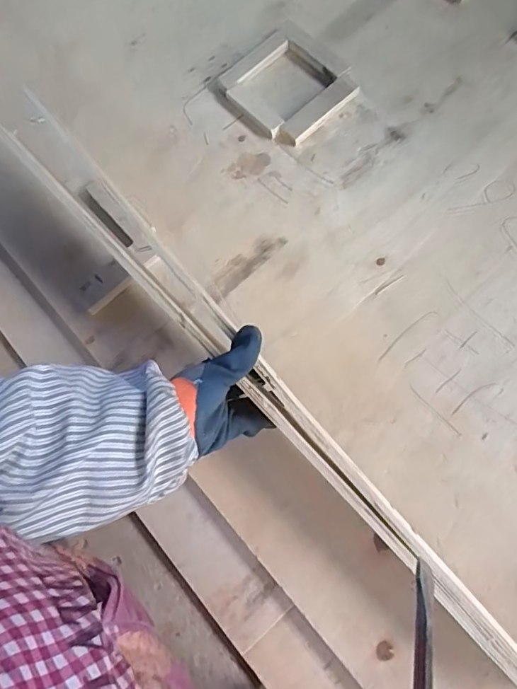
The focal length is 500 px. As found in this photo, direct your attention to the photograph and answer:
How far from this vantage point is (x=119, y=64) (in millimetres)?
725

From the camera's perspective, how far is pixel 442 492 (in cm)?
49.8

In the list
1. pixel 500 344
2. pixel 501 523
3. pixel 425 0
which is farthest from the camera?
pixel 425 0

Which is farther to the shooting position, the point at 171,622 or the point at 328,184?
the point at 328,184

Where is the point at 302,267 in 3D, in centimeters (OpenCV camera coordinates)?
(5.1, -9.1, 58.6)

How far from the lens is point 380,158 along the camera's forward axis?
0.62 m

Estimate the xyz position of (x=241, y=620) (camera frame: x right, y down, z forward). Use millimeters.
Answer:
(-17, 270, 490)

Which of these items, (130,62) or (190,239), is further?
(130,62)

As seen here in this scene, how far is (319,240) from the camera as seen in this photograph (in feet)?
1.95

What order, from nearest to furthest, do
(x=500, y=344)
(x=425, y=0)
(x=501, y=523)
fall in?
(x=501, y=523) < (x=500, y=344) < (x=425, y=0)

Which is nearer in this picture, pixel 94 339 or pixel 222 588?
pixel 222 588

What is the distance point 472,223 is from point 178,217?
1.155ft

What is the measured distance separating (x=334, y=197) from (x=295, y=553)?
40.8cm

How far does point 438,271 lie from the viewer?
0.57 m

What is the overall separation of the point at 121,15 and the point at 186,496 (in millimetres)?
690

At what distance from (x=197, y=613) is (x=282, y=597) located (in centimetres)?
8.9

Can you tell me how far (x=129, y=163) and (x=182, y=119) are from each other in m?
0.09

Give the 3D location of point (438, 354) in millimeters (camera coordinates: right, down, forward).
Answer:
(195, 11, 543)

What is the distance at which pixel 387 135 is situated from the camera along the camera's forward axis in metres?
0.63

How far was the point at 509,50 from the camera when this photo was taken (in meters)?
0.65

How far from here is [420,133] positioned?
0.63 meters

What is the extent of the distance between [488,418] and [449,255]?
189mm

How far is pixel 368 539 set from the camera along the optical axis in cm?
48.6
